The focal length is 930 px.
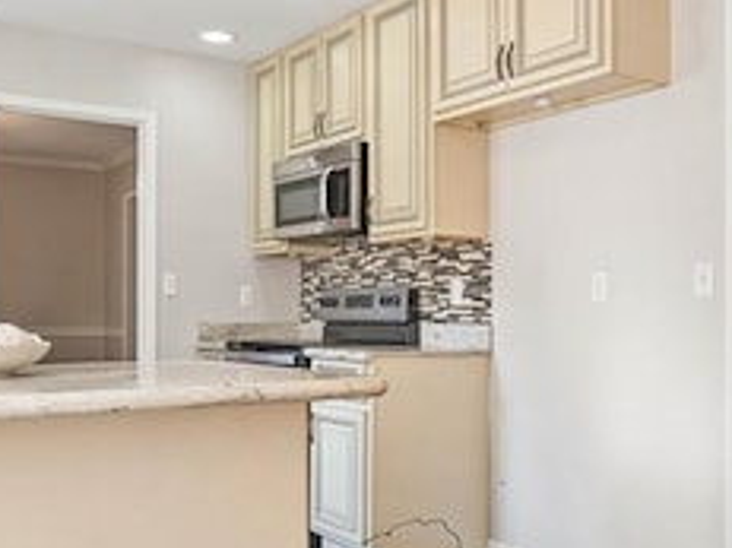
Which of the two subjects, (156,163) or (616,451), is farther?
(156,163)

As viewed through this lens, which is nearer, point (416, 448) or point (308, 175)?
point (416, 448)

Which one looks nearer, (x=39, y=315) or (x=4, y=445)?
(x=4, y=445)

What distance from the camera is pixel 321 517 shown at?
12.9 feet

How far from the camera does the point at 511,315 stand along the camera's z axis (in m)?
3.85

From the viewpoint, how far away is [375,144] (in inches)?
164

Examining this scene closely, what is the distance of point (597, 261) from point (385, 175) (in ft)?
3.52

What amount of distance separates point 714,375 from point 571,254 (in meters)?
0.76

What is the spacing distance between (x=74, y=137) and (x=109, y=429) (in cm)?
611

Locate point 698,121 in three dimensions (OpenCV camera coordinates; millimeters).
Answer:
(1080, -494, 3091)

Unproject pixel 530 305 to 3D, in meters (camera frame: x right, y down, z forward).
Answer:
(0.65, 0.13, 3.75)

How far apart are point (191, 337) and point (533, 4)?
258cm

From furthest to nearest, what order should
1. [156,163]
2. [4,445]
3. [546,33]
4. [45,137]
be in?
[45,137] → [156,163] → [546,33] → [4,445]

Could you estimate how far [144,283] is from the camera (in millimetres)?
4815

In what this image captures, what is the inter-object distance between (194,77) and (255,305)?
4.18 feet

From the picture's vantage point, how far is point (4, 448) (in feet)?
5.67

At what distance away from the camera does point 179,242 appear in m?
4.91

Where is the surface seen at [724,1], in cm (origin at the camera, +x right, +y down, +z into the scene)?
(114, -87, 303)

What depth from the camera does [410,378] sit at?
12.4 feet

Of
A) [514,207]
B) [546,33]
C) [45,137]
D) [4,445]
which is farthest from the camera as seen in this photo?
[45,137]

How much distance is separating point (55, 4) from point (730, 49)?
2.81 meters

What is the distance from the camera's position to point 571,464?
3544 millimetres

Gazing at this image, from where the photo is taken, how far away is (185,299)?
4.93 m
